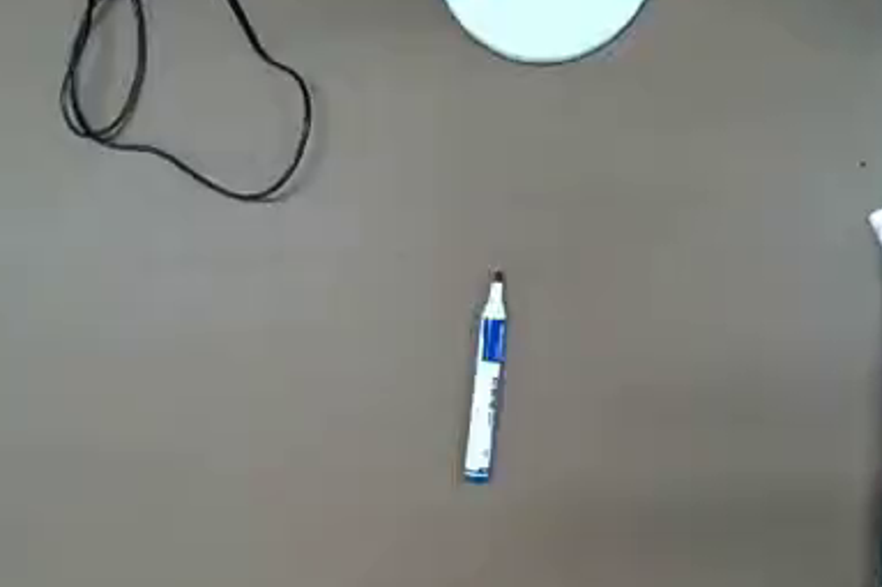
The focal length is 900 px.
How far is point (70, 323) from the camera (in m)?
0.60
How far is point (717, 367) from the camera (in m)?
0.58
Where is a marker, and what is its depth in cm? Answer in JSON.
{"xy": [491, 323], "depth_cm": 57.7}
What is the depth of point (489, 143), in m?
0.57
